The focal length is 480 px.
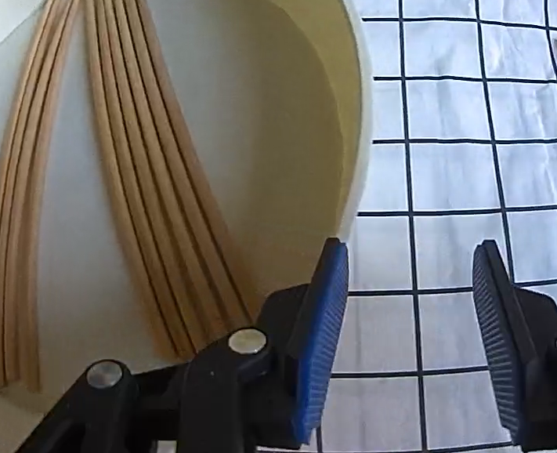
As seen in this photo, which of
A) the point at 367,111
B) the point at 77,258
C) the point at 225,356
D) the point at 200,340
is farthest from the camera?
the point at 77,258

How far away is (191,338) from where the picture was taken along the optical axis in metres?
0.20

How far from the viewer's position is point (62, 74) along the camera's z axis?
256 millimetres

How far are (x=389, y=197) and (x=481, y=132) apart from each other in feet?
0.20

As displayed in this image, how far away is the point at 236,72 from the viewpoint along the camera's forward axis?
238mm

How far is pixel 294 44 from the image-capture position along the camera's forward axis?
0.24 meters

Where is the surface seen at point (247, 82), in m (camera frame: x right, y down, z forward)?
(-0.017, -0.071, 0.235)

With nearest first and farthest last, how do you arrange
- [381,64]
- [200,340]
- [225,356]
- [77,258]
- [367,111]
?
[225,356], [367,111], [200,340], [77,258], [381,64]

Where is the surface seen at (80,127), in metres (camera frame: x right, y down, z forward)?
(-0.110, -0.047, 0.243)

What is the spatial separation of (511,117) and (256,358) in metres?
0.21

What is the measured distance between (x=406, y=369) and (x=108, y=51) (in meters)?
0.23

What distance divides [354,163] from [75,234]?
14.9cm

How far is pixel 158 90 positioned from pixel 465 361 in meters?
0.20

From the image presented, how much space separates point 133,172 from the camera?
227 millimetres

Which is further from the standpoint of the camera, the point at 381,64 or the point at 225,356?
the point at 381,64

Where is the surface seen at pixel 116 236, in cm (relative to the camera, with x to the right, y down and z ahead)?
(-7.8, 0.7, 22.3)

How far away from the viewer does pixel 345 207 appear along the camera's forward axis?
0.15 metres

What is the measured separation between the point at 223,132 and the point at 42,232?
0.363ft

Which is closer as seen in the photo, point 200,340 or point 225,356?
point 225,356

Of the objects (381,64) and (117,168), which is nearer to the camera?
(117,168)

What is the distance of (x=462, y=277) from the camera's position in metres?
0.22

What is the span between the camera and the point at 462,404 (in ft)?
0.66

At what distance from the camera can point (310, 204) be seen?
214 mm
